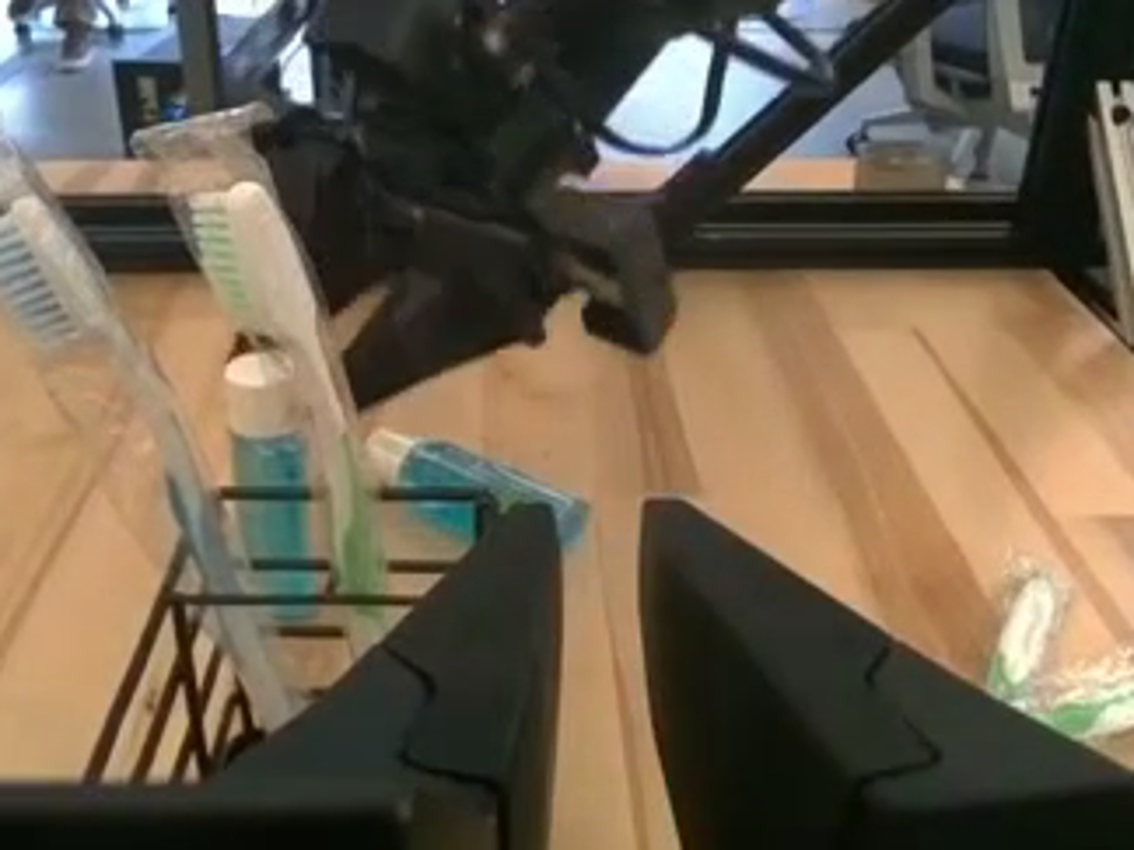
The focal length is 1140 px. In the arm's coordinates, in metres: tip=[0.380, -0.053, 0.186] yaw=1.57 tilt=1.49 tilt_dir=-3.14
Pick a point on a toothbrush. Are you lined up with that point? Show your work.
Toothbrush: pixel (243, 236)
Spot straight below the gripper: below the picture
Gap right in the picture ≈ -0.056 m
Gap up in the picture ≈ 0.097 m
Picture right, in the arm's axes = (cos(yaw), sin(yaw)) = (cos(1.57), sin(1.57)) = (0.001, 1.000)
Picture up, in the arm's axes = (-sin(yaw), cos(yaw)) = (-1.000, 0.001)
Move = gap right × picture right + gap up × picture up = -0.056 × (0.001, 1.000) + 0.097 × (-1.000, 0.001) = (-0.097, -0.056) m
New position = tip + move = (0.380, -0.053) + (-0.097, -0.056) = (0.283, -0.109) m
Length of the move = √((-0.097)² + (-0.056)²) = 0.112 m
Lined up (within 0.02 m)? 0.112 ≥ 0.02, so no
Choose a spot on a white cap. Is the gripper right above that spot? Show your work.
White cap: pixel (260, 386)
Spot straight below the gripper: below the picture
Gap right in the picture ≈ -0.057 m
Gap up in the picture ≈ 0.106 m
Picture right, in the arm's axes = (cos(yaw), sin(yaw)) = (cos(1.57), sin(1.57)) = (0.001, 1.000)
Picture up, in the arm's axes = (-sin(yaw), cos(yaw)) = (-1.000, 0.001)
Move = gap right × picture right + gap up × picture up = -0.057 × (0.001, 1.000) + 0.106 × (-1.000, 0.001) = (-0.106, -0.057) m
New position = tip + move = (0.380, -0.053) + (-0.106, -0.057) = (0.274, -0.110) m
Length of the move = √((-0.106)² + (-0.057)²) = 0.120 m
Lined up (within 0.02 m)? 0.120 ≥ 0.02, so no
